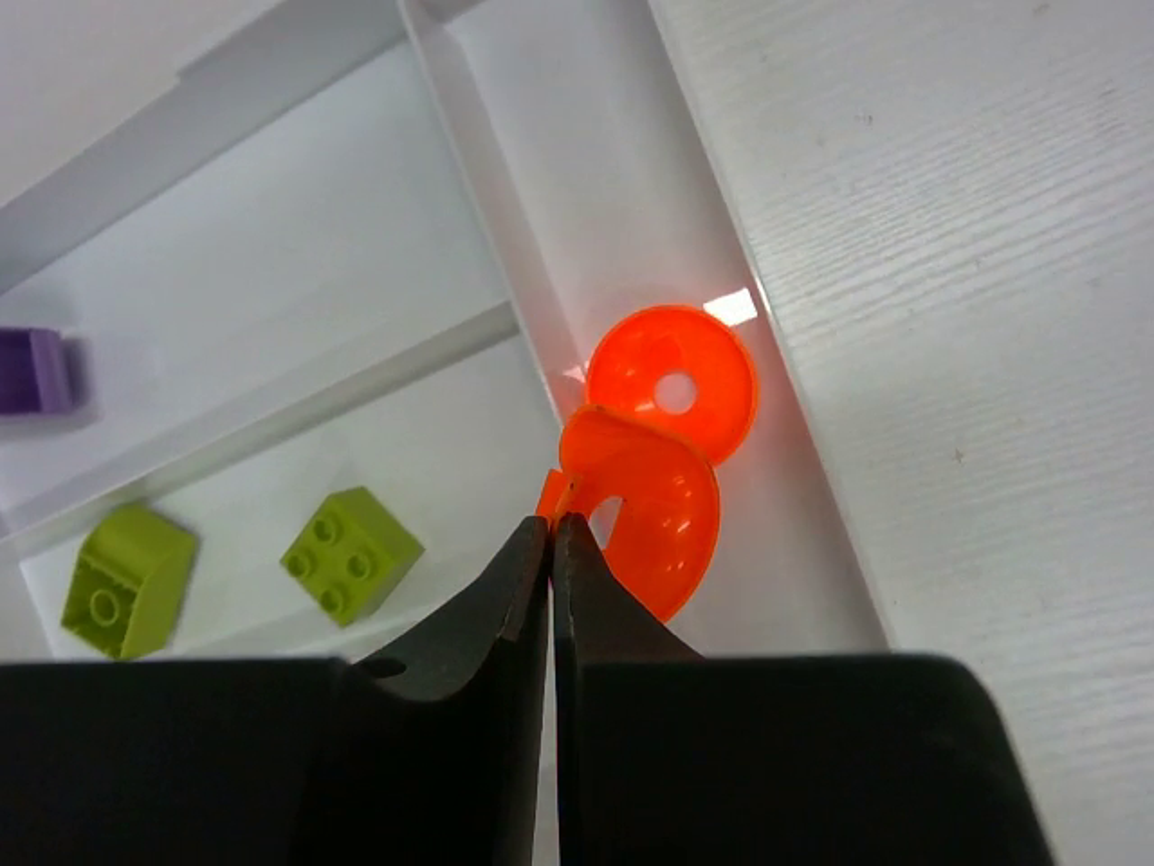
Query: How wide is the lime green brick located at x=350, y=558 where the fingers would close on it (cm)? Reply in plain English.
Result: The real width of the lime green brick located at x=350, y=558 is roughly 3.6 cm.
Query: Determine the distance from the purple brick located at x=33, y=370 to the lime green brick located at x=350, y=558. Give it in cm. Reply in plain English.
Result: The distance separating the purple brick located at x=33, y=370 and the lime green brick located at x=350, y=558 is roughly 14.3 cm.
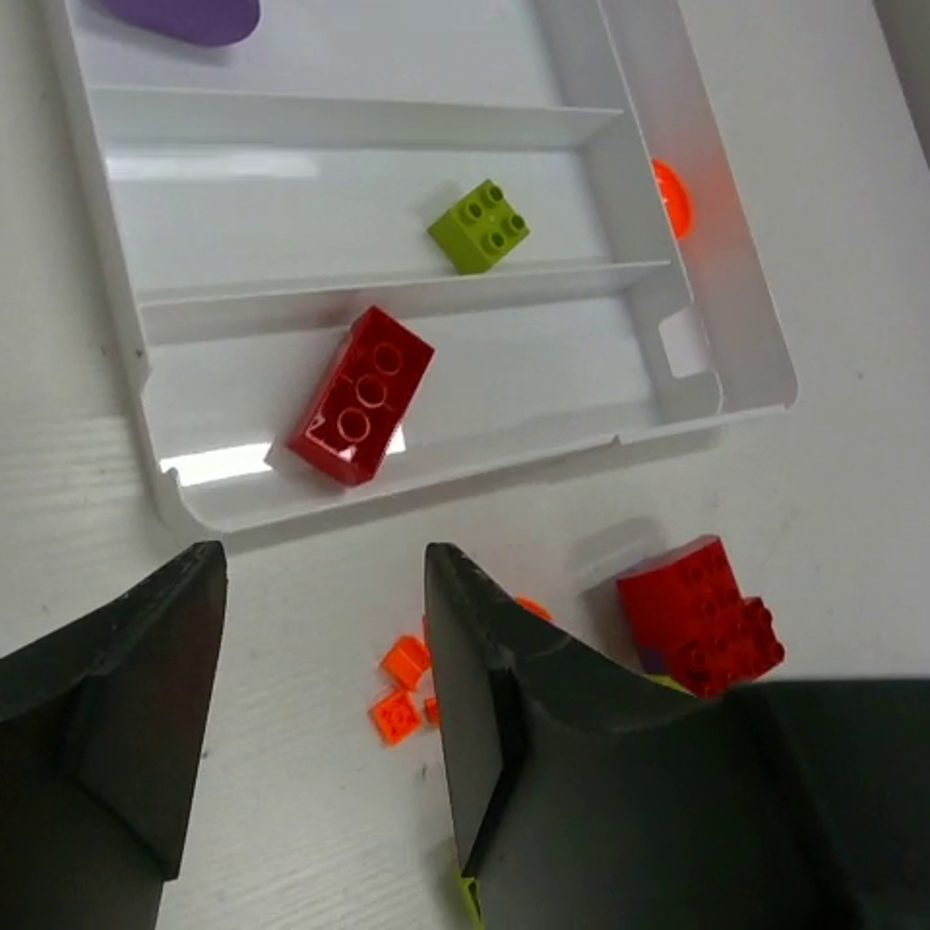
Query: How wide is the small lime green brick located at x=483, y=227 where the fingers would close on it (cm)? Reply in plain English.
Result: The real width of the small lime green brick located at x=483, y=227 is roughly 3.6 cm.
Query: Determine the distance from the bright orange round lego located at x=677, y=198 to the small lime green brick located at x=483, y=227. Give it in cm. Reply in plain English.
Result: The distance separating the bright orange round lego located at x=677, y=198 and the small lime green brick located at x=483, y=227 is roughly 14.0 cm.
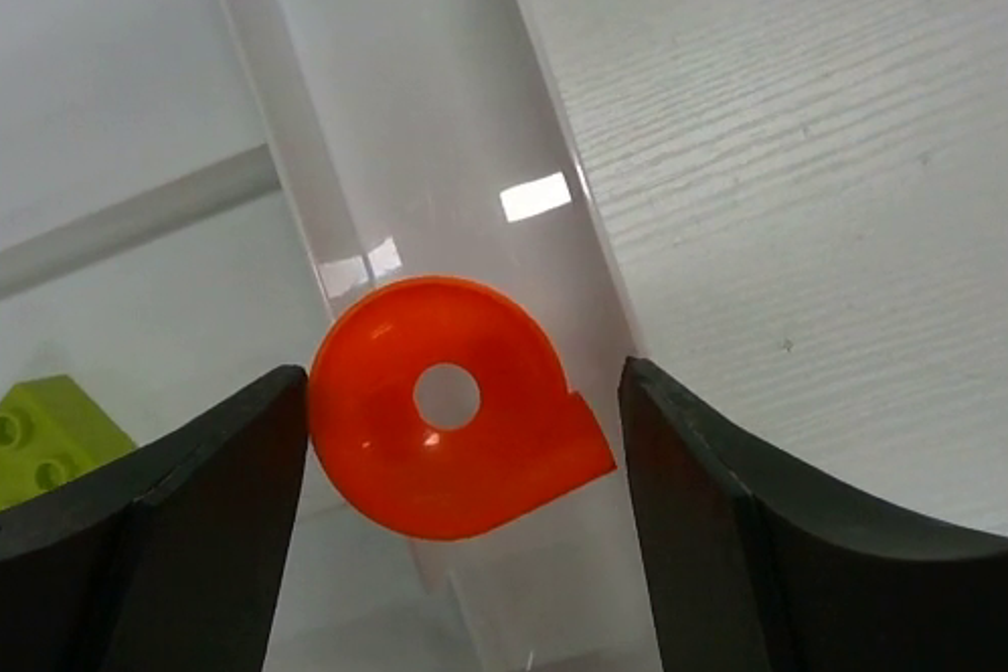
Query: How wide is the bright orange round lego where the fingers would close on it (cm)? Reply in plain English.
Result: The real width of the bright orange round lego is roughly 4.6 cm.
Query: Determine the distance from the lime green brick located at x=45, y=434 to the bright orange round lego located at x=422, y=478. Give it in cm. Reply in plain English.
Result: The distance separating the lime green brick located at x=45, y=434 and the bright orange round lego located at x=422, y=478 is roughly 10.7 cm.
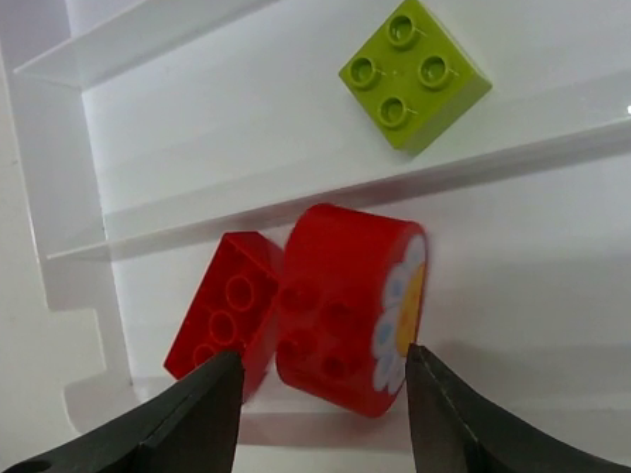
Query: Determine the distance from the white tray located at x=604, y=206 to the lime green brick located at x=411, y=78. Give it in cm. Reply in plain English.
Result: The distance separating the white tray located at x=604, y=206 and the lime green brick located at x=411, y=78 is roughly 6.7 cm.
